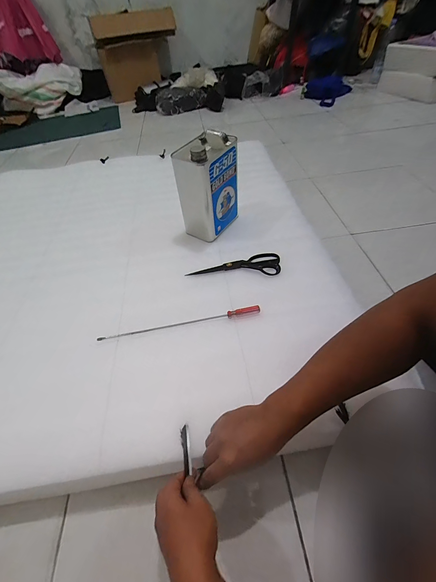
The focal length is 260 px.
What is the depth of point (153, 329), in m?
0.564
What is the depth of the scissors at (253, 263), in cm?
68.9
